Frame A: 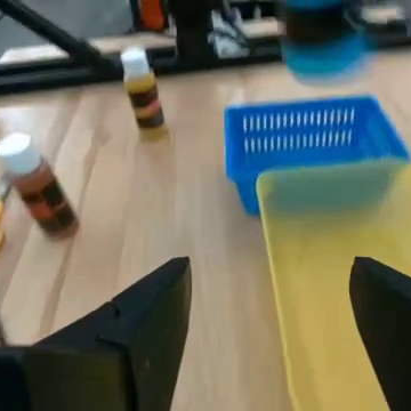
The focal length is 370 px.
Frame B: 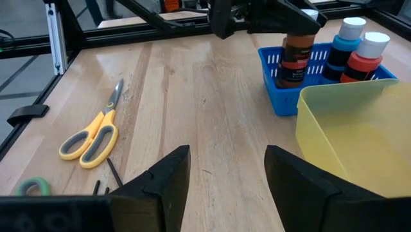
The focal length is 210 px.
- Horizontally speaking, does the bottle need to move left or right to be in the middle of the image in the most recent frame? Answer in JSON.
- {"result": "left"}
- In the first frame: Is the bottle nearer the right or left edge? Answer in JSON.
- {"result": "left"}
